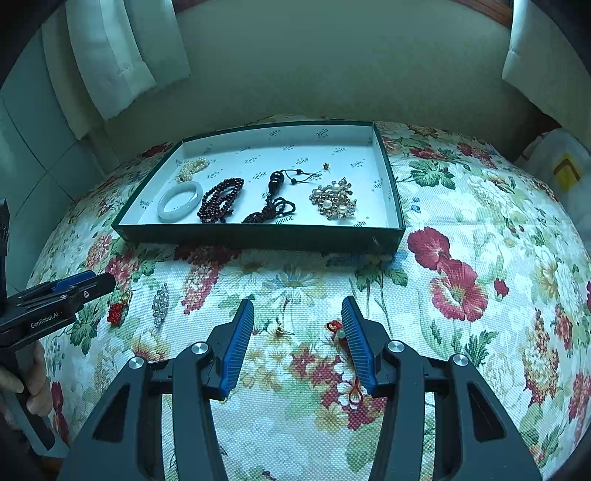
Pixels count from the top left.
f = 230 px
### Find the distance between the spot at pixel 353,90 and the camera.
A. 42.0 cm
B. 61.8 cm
A

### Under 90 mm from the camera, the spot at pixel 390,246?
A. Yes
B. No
B

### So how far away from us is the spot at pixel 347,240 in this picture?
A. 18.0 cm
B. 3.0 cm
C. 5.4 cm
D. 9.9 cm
A

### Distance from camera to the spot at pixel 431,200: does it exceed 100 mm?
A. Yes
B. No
A

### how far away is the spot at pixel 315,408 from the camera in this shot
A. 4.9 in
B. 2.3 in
A

